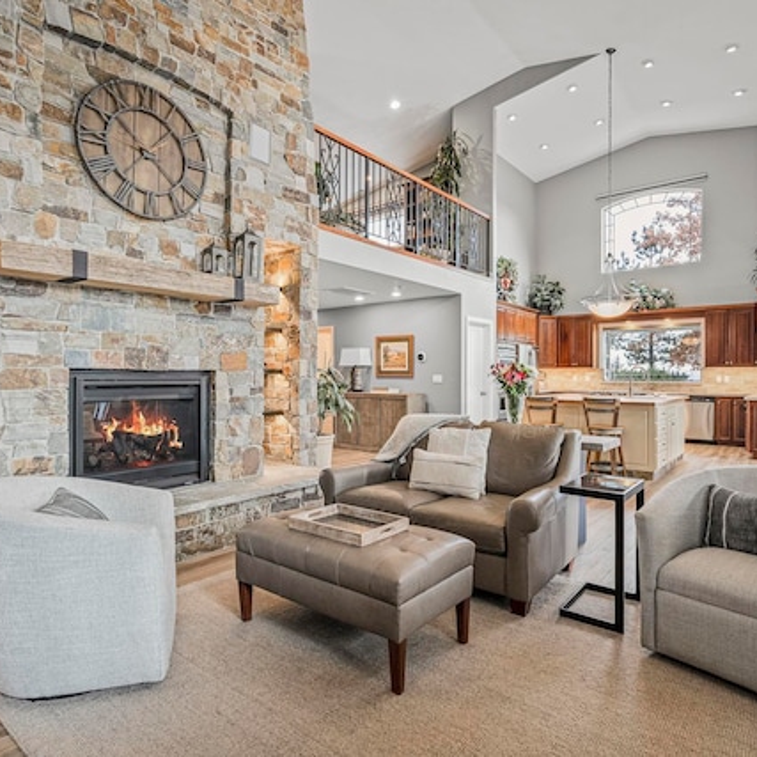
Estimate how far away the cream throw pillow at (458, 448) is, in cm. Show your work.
Opposite edges: (429, 434), (488, 448)
Actual size ≈ 38.8 cm
Size in the image = sqrt((488 - 429)^2 + (448 - 434)^2) = 61 px
Focal length ≈ 570 px
Depth = focal length * actual size / size in the image = 570 * 38.8 / 61 = 362.6 cm
